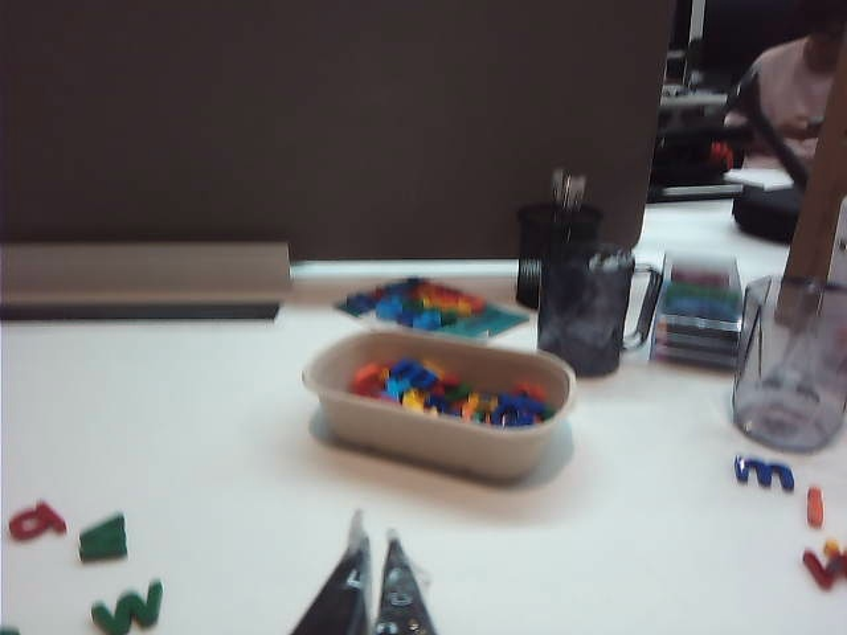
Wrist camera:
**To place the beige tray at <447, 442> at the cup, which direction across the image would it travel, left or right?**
right

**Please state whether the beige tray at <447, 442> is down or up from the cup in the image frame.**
down

